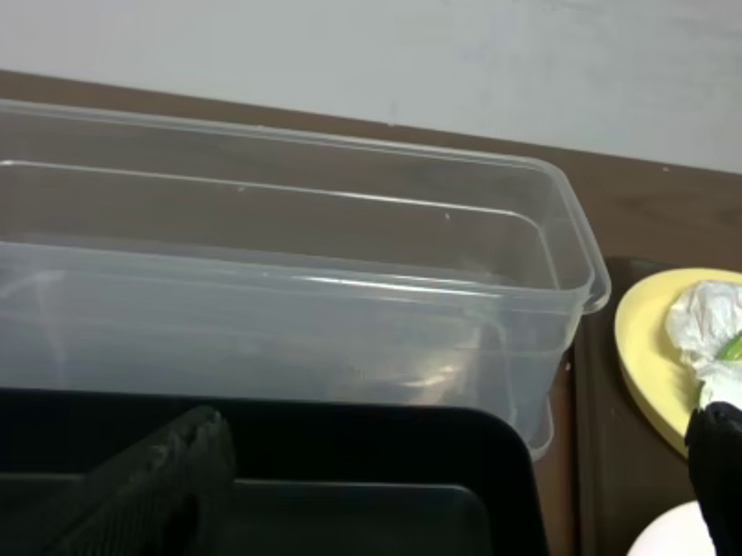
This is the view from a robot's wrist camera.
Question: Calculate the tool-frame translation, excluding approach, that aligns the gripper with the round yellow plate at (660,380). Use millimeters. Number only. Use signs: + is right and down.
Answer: [116, 157]

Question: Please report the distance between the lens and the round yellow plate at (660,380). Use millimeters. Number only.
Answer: 342

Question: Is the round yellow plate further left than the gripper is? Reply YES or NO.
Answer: NO

